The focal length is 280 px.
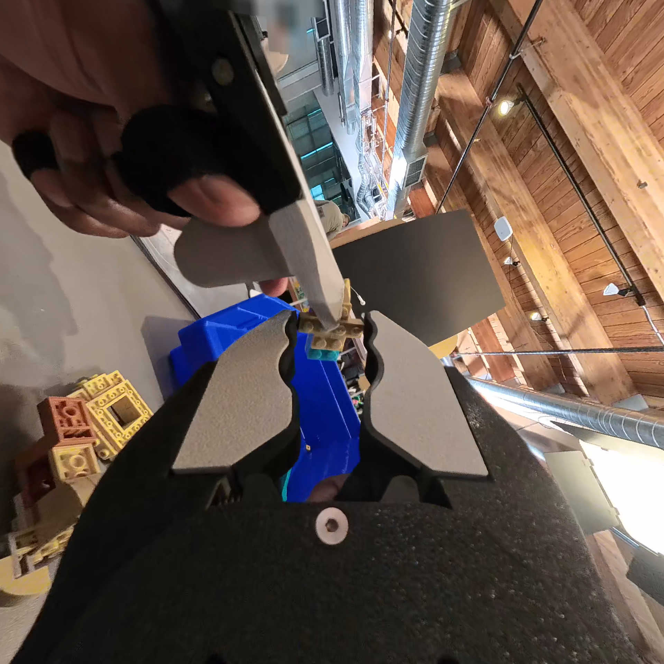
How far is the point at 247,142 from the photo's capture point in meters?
0.086

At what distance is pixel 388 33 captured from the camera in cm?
435.4

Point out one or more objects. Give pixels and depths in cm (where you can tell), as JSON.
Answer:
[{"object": "blue bin", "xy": [233, 334]}, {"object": "teal brick", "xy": [321, 353], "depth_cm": 14.2}]

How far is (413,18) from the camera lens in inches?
102.22

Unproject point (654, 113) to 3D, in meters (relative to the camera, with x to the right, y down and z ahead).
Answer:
(2.228, -1.511, 1.927)

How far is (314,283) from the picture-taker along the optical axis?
11.0cm

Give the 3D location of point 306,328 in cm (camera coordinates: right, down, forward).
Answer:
(-1.2, -0.2, 13.1)

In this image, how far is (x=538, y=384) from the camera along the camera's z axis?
4.201 m

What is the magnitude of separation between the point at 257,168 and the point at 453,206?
212.11 inches

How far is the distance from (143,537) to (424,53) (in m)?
3.941

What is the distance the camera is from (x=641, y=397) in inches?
114.37

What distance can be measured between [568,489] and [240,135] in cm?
85.6

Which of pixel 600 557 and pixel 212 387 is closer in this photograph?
pixel 212 387

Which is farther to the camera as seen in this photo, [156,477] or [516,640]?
[156,477]

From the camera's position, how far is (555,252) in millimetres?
3162

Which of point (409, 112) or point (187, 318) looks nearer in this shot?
point (187, 318)

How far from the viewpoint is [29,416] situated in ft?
0.442

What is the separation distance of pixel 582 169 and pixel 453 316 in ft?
10.296
